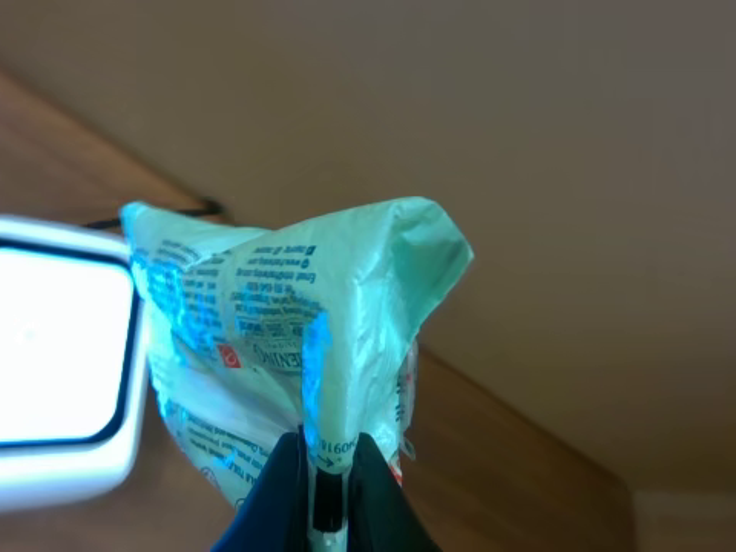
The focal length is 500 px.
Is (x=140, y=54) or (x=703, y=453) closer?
(x=140, y=54)

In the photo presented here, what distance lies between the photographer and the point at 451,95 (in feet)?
0.83

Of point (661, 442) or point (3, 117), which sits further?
point (661, 442)

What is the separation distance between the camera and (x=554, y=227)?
12.53 inches

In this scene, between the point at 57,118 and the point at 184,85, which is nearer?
the point at 184,85

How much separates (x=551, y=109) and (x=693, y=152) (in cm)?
7.4

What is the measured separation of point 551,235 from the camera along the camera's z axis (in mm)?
324

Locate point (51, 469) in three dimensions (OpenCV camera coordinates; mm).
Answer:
(-130, 80, 193)

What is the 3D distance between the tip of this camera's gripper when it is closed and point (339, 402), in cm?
1.8

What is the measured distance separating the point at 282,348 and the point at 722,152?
0.835 ft

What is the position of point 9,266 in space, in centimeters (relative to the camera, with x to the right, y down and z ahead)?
(-14.0, -0.4, 18.3)

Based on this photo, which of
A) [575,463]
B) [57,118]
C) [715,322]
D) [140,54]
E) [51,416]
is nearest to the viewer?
[51,416]

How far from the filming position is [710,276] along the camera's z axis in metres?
0.33

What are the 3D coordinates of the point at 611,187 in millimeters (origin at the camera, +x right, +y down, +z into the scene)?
(133, -48, 283)

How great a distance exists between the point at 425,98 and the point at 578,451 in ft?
1.74

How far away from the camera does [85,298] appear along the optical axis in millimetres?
202

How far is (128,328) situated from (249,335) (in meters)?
0.14

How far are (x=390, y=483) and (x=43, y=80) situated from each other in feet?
1.10

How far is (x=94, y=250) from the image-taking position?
20.6 cm

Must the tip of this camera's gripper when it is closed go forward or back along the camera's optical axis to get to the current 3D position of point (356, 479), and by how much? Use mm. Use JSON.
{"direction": "back", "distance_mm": 20}

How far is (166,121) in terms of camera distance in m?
0.30

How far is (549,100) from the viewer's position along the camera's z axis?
246 mm

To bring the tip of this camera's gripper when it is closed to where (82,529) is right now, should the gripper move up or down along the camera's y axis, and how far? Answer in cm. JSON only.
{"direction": "down", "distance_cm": 9.7}

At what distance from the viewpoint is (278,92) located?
0.27 m

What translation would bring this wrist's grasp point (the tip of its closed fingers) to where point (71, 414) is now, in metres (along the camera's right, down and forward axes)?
(-0.117, 0.024, 0.104)

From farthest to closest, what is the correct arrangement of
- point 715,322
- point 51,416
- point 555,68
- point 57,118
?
point 715,322
point 57,118
point 555,68
point 51,416

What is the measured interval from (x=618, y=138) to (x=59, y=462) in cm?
29.8
